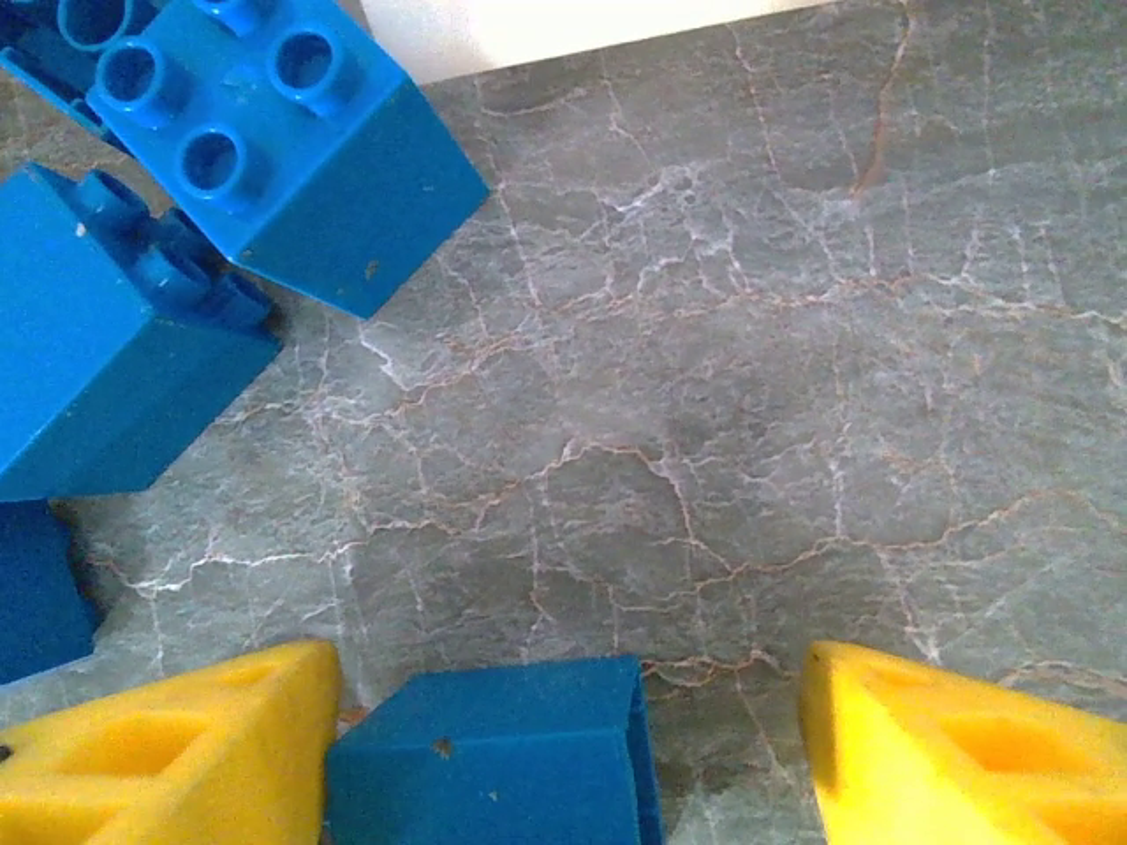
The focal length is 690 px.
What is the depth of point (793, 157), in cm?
11.1
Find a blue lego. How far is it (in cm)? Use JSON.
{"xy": [131, 338], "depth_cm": 9.3}
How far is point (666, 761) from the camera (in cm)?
10.9
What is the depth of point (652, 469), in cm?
11.2
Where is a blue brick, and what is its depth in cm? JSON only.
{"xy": [284, 131], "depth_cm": 8.2}
